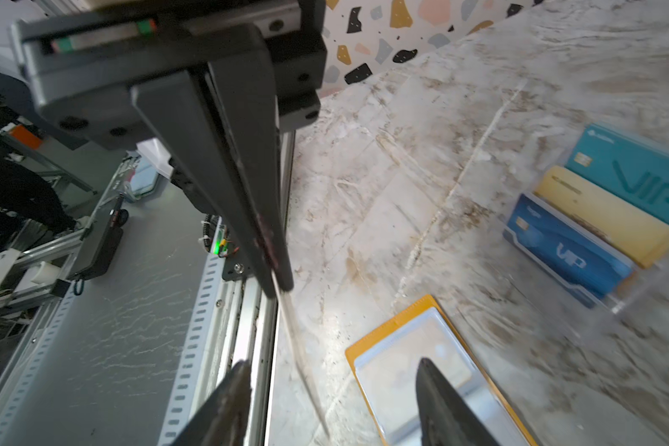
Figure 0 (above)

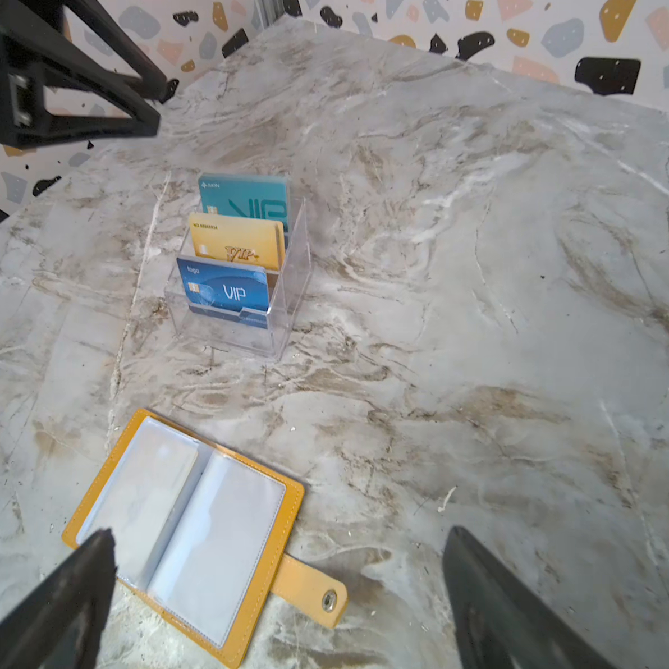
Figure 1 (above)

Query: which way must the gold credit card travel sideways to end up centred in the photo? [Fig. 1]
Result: right
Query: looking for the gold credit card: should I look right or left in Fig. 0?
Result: right
